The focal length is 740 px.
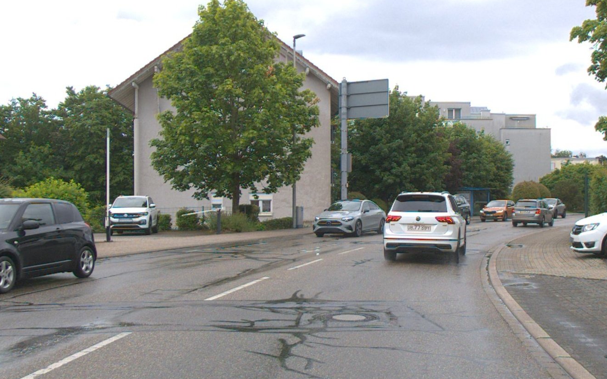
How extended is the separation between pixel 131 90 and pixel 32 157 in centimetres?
3795

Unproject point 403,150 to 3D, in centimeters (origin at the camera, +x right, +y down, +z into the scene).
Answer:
(690, -257, 5092)

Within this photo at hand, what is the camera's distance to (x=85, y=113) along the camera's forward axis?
7648 cm

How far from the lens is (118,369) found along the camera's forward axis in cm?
642

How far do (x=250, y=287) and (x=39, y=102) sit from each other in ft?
236

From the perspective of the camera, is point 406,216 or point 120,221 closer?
point 406,216

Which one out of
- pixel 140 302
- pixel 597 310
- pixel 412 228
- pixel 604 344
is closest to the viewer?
pixel 604 344

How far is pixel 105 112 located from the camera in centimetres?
7669

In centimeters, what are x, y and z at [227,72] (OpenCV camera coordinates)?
(-362, -531, 3522)

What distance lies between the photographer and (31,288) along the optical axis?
12378mm

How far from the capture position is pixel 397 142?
49.7 meters

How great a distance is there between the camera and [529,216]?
39161 millimetres

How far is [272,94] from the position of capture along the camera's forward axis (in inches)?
1229

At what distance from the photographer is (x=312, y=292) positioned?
1200 centimetres

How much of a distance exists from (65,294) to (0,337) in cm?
364

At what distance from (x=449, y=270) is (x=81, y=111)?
67.4 metres

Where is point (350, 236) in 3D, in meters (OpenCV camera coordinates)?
(1.79, 1.72, 28.39)

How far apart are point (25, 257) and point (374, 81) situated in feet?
87.0

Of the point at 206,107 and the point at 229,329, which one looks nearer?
the point at 229,329

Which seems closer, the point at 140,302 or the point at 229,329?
the point at 229,329

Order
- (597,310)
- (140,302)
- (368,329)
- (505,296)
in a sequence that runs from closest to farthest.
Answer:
1. (368,329)
2. (597,310)
3. (140,302)
4. (505,296)

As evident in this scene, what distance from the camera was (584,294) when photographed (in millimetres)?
11622

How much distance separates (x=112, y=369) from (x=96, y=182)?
2940 inches
